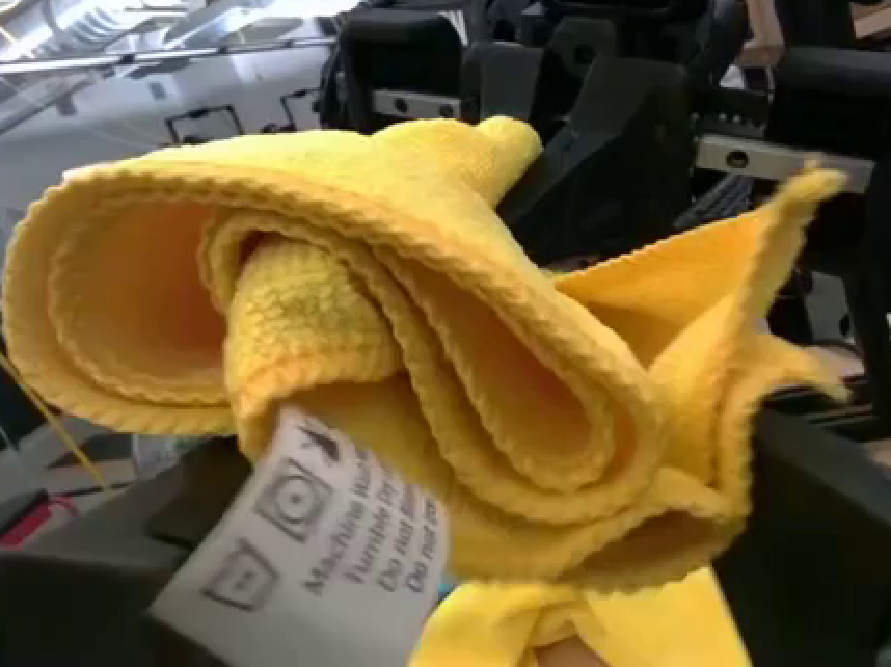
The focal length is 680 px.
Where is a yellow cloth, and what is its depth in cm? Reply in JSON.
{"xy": [246, 273], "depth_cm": 8.8}
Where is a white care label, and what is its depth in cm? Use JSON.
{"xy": [306, 582], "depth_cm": 6.6}
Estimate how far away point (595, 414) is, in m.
0.082
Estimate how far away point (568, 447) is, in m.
0.085
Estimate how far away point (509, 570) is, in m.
0.086
